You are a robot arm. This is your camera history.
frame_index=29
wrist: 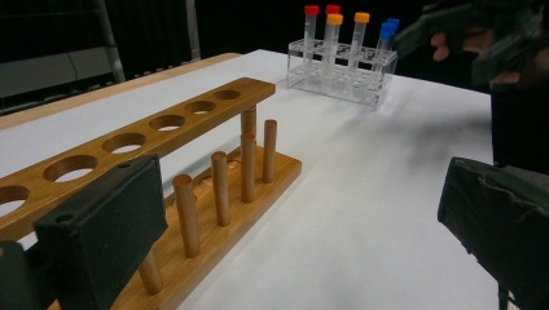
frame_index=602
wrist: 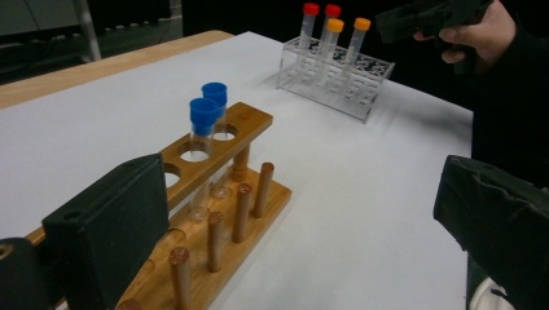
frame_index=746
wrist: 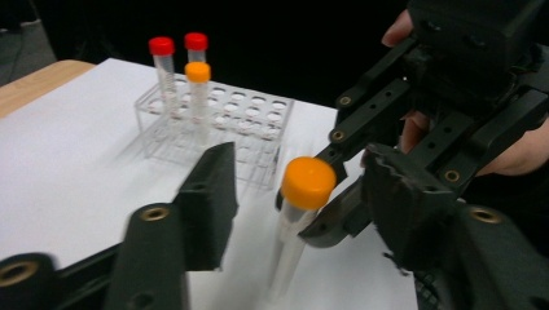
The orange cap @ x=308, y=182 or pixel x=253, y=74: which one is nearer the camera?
the orange cap @ x=308, y=182
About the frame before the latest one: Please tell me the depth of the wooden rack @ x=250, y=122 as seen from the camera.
0.224m
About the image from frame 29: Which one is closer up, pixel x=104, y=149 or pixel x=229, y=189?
pixel x=104, y=149
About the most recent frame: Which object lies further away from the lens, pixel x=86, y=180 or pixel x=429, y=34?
pixel x=86, y=180
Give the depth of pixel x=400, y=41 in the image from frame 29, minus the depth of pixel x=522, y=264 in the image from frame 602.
0.247m
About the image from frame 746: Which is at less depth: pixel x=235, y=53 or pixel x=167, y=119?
pixel x=167, y=119
